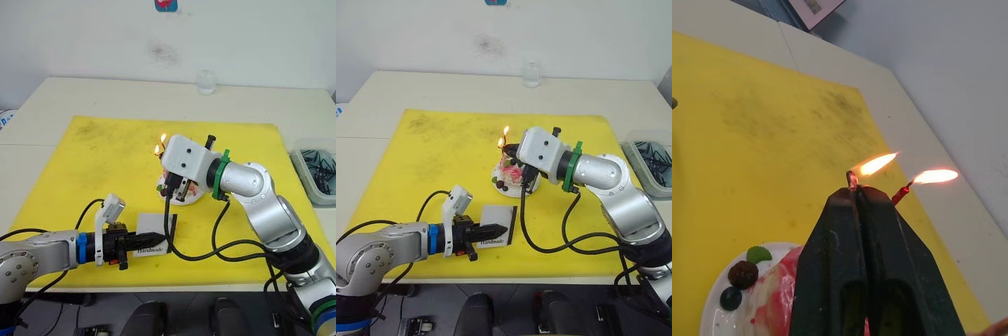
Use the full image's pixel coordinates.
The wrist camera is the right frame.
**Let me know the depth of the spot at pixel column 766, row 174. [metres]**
It's roughly 0.282 m from the lens.

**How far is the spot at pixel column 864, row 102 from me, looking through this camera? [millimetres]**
The spot at pixel column 864, row 102 sits about 533 mm away.

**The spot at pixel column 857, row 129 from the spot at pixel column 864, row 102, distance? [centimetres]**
I get 10.4 cm.

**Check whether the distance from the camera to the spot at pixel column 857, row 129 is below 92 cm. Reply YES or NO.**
YES.

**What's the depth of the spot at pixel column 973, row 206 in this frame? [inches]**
It's about 22.5 in away.

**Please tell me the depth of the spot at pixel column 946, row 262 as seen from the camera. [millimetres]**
378 mm, roughly.

